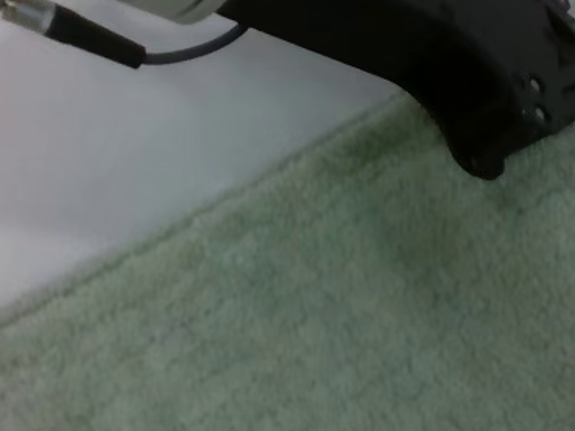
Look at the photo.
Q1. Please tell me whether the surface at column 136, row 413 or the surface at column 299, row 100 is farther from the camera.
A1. The surface at column 299, row 100 is farther.

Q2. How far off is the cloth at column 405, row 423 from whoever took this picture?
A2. Estimated at 25.1 cm.

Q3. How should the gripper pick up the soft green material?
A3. Pinch a fold or an edge of it gently and lift slowly so it doesn't slip or snag.

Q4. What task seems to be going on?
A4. Possibly handling a cloth or towel

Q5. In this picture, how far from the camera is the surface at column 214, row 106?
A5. Roughly 31.2 cm.

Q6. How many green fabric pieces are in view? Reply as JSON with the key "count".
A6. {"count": 1}

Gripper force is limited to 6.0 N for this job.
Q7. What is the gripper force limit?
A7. The gripper force limit is 6.0 N.

